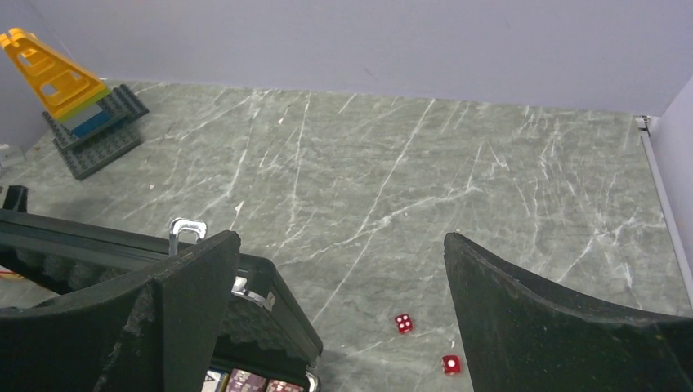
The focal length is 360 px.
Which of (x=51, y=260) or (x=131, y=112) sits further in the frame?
(x=131, y=112)

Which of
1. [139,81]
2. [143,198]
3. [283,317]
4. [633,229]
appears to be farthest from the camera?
[139,81]

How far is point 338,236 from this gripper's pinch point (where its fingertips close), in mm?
366

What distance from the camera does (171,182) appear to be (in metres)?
0.61

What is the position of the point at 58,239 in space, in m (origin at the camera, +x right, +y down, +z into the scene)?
(-0.216, 0.033, 0.257)

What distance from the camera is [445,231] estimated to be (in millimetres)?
496

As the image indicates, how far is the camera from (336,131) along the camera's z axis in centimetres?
63.4

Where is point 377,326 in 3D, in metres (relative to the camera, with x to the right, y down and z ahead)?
(0.031, 0.162, 0.434)

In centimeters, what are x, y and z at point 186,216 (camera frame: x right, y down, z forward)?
(-26.5, 3.6, 56.3)

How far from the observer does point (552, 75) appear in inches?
22.44

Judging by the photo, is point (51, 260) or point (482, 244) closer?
point (51, 260)

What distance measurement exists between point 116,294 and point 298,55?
64.7cm

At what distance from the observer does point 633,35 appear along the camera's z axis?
495 mm

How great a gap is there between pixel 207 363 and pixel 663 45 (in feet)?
2.21

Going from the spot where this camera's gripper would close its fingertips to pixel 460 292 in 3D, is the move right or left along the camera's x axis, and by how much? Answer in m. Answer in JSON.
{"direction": "right", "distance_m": 0.044}

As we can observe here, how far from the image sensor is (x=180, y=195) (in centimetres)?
59.1

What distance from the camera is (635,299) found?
1.367 ft

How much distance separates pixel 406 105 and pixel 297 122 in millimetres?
204

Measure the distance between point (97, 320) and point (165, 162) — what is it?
64.6cm

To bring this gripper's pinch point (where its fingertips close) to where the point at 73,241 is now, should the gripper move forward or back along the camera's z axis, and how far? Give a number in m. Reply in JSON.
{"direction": "forward", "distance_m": 0.106}

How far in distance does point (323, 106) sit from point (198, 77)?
304 mm

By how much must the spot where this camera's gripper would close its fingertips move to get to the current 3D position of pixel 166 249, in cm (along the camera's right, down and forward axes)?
(-12.3, 1.9, 9.4)

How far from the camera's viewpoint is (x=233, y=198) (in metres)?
0.57

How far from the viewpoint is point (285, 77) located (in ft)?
2.32

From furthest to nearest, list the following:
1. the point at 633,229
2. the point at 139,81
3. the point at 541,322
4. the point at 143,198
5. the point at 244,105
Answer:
the point at 139,81 → the point at 244,105 → the point at 143,198 → the point at 633,229 → the point at 541,322

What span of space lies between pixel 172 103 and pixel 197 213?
1.023 ft

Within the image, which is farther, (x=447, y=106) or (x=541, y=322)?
(x=447, y=106)
